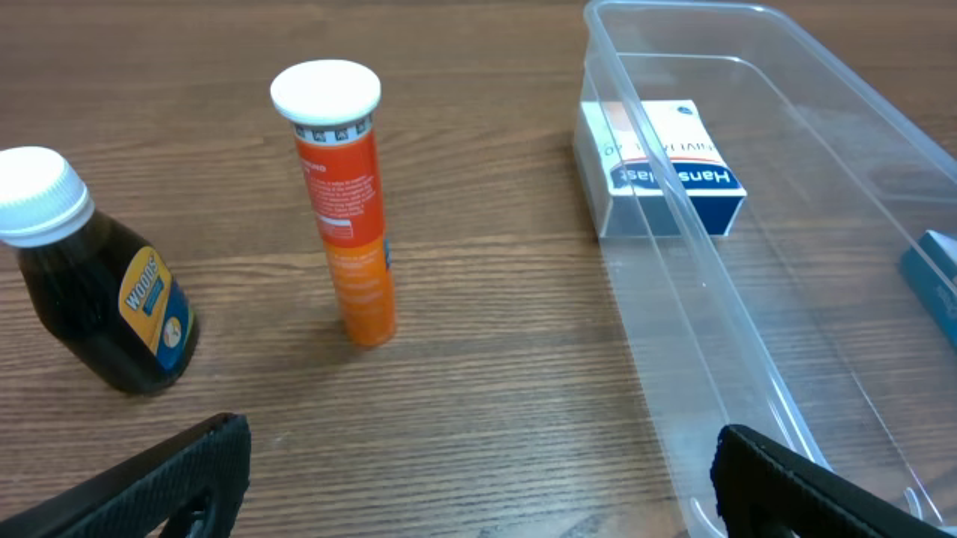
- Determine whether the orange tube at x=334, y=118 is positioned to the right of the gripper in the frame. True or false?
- False
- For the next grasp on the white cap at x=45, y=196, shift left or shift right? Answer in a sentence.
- The white cap at x=45, y=196 is positioned to the gripper's left.
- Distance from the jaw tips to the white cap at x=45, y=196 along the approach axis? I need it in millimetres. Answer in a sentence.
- The gripper's remaining advance to be level with the white cap at x=45, y=196 is 79 mm.
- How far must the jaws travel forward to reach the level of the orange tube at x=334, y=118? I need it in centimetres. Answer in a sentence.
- For the fingertips to be even with the orange tube at x=334, y=118, the arm must advance 8.0 cm.
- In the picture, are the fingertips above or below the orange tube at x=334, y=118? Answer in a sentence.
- The fingertips appear below the orange tube at x=334, y=118 in the picture.
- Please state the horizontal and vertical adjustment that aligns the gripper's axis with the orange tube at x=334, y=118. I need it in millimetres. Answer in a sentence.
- The in-plane displacement from the gripper axis to the orange tube at x=334, y=118 amounts to 43 mm to the left and 49 mm up.
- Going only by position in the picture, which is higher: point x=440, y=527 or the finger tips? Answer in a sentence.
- The finger tips are higher in the picture.
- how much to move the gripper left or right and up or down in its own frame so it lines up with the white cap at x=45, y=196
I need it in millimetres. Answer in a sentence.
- To line the gripper up with the white cap at x=45, y=196 in its own frame, it should move 140 mm to the left and 25 mm up.
